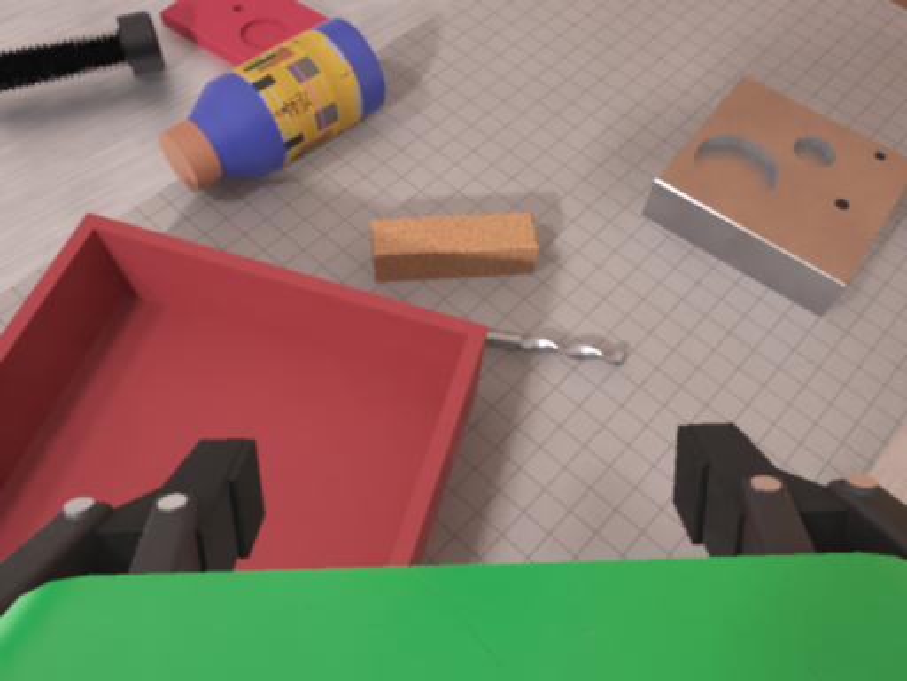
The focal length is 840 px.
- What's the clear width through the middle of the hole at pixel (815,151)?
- roughly 2.1 centimetres
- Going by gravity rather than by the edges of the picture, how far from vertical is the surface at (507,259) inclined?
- roughly 0 deg
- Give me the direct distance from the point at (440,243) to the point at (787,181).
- roughly 17.0 centimetres
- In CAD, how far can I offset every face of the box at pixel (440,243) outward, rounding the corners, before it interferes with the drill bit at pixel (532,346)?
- roughly 2.6 centimetres
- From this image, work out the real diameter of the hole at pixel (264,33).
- roughly 2.5 centimetres
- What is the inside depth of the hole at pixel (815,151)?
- roughly 0.6 centimetres
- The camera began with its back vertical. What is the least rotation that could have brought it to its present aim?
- roughly 58 deg
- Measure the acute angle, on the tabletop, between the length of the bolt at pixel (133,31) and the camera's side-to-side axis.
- roughly 22 deg
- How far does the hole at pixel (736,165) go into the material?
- roughly 0.7 centimetres
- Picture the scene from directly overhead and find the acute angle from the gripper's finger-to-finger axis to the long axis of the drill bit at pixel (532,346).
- roughly 10 deg
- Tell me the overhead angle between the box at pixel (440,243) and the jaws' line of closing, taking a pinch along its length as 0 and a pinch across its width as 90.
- roughly 5 deg
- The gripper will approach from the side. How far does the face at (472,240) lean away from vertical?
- roughly 88 deg
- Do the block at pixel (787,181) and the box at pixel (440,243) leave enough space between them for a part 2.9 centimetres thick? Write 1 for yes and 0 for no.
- 1
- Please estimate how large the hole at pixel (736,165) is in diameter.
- roughly 4.1 centimetres
